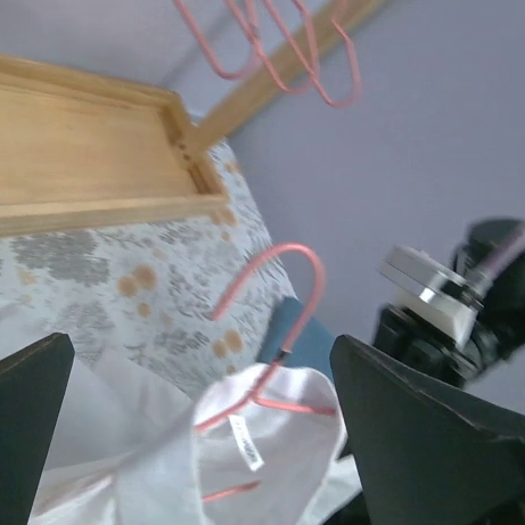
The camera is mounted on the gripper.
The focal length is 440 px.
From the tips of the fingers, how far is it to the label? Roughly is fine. 17 centimeters in a straight line.
